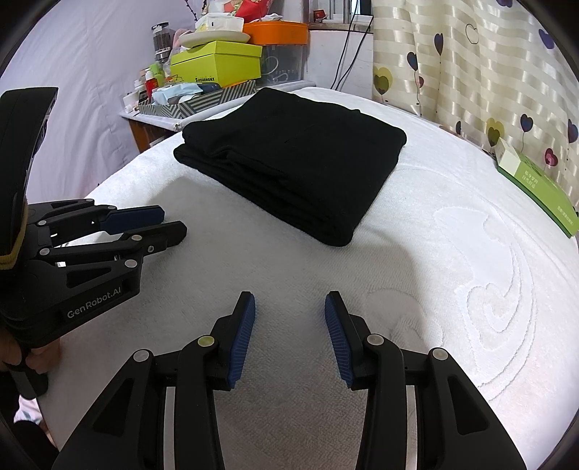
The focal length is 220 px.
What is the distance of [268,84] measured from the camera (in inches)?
20.89

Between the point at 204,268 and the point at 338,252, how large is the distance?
0.295ft

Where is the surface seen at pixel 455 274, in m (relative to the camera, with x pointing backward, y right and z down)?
(-0.132, 0.125, 0.024)

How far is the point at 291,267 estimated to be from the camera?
140 millimetres

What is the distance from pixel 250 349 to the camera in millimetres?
108

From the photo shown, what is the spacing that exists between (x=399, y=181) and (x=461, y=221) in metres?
0.08

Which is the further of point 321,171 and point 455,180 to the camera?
point 455,180

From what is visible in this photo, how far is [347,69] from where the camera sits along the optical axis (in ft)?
1.64

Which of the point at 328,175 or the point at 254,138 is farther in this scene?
the point at 254,138

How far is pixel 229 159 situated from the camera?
7.07 inches

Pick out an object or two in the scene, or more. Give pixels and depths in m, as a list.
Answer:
- lime-green shoebox [217,63]: 0.370 m

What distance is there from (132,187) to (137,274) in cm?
17.7

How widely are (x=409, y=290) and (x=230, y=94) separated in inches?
20.77

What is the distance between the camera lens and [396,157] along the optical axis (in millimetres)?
199

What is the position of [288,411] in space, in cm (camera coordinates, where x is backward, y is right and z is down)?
(-8.6, 0.0, 8.3)

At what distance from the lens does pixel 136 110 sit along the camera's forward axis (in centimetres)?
53.9

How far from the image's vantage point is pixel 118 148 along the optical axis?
76.8 centimetres
